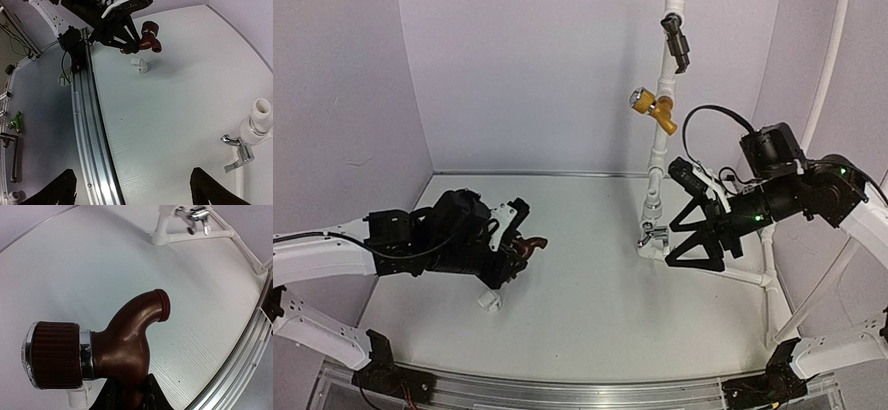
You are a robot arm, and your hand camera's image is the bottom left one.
**Looking at this photo, what's the depth of the faucet at column 123, row 341?**
7.2 centimeters.

**The spot at column 179, row 269 is it farther from camera than the spot at column 207, row 334? Answer yes or no.**
Yes.

**How far is the faucet at column 123, row 341 away from the spot at column 82, row 374?**
2.6 centimeters.

**Depth-wise, which is further back, the spot at column 82, row 374 or the spot at column 226, row 252?**
The spot at column 226, row 252.

**How far into the scene is the spot at column 160, row 257, counting from the camera?**
37.3 centimeters.

**What's the range from the camera to the spot at column 218, row 335?**
30.4 centimeters.

